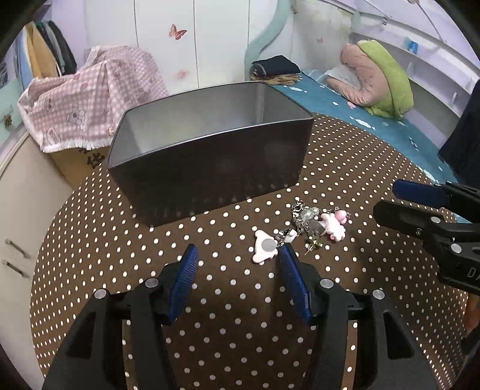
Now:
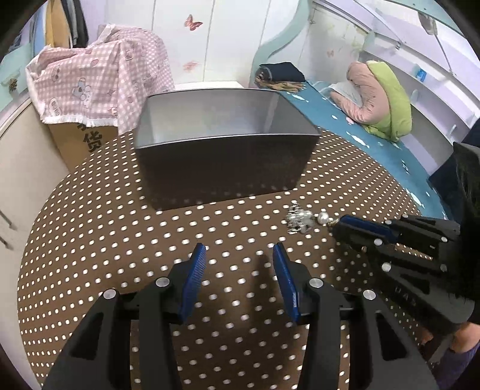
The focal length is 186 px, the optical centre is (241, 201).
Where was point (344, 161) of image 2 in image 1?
[349, 146]
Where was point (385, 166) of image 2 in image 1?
[393, 145]
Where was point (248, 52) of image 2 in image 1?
[238, 52]
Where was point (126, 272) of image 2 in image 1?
hidden
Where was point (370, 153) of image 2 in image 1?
[376, 134]
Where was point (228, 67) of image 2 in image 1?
[220, 69]
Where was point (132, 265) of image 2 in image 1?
[128, 287]
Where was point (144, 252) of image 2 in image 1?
[139, 273]
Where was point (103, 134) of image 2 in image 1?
[105, 154]
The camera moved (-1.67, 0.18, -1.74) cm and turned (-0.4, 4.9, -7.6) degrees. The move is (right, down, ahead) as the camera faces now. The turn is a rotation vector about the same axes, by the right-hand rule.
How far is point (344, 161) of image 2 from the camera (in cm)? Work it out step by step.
Match in image 1: (349, 146)
Lens distortion: too large to triangulate
Depth: about 23.7 cm
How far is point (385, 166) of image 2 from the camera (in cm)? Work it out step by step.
Match in image 1: (393, 145)
Lens distortion: too large to triangulate
Depth: about 81.8 cm
